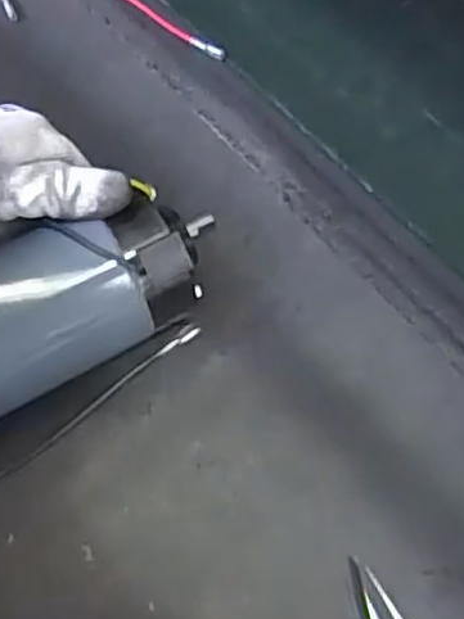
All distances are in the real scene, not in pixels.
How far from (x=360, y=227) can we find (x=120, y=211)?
0.508 ft

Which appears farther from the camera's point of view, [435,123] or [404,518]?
[435,123]

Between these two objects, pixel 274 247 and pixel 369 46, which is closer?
pixel 274 247

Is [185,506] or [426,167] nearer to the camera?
[185,506]

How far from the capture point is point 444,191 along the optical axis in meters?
0.47

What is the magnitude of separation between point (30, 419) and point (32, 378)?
0.128 feet

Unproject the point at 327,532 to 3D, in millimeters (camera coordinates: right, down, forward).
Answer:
(43, 101, 398)

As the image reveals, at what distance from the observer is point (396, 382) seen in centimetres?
42.5

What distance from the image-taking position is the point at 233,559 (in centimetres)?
39.4

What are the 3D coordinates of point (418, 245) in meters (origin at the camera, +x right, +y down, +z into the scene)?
(0.104, -0.038, 0.452)

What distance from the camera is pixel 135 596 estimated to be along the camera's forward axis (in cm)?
38.6

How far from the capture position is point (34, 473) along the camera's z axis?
0.40 meters

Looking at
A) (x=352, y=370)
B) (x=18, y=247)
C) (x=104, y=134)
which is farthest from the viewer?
(x=104, y=134)

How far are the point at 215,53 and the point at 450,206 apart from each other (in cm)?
17.4

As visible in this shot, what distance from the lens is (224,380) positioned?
422 millimetres

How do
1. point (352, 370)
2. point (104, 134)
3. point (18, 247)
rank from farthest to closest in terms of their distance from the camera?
point (104, 134)
point (352, 370)
point (18, 247)

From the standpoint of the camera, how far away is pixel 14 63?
48.6 cm

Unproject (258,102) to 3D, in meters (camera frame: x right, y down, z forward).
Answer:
(0.017, -0.132, 0.482)

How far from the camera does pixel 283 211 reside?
0.46 meters

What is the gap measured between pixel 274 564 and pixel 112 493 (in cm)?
8.2

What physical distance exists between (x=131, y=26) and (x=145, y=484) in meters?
0.29

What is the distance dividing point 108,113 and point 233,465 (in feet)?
0.73

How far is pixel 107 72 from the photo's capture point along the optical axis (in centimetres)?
48.3
